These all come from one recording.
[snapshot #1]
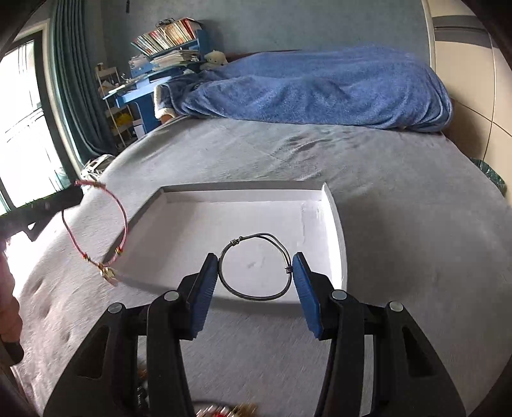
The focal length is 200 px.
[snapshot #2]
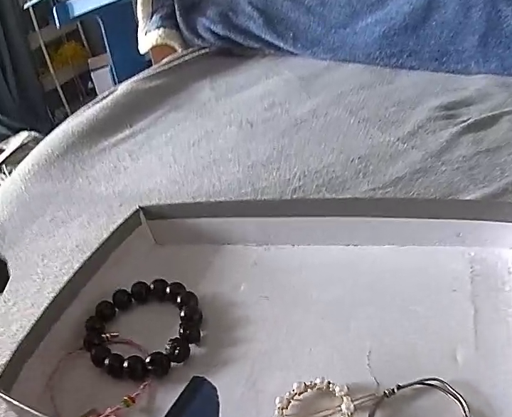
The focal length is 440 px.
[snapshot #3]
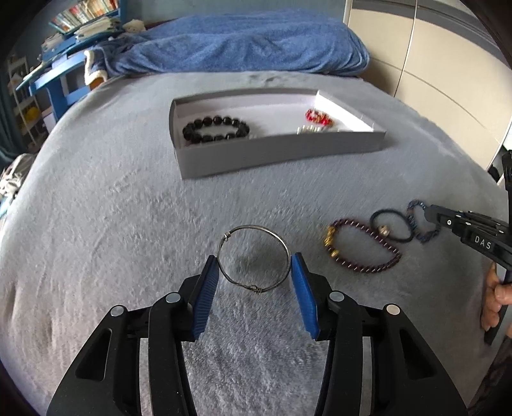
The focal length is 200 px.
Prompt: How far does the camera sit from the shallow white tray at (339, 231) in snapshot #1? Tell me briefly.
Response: 8.2 in from the camera.

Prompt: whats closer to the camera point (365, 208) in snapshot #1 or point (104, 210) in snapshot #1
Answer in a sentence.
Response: The closer one is point (365, 208) in snapshot #1.

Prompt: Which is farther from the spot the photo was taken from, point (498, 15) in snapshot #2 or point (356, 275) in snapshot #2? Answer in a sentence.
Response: Point (498, 15) in snapshot #2 is further away.

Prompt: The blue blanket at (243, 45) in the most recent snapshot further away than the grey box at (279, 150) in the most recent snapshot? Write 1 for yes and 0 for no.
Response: 1

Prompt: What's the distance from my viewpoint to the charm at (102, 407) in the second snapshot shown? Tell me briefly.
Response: About 8.9 in.

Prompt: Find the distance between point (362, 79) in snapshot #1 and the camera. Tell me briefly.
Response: Depth: 23.0 in.

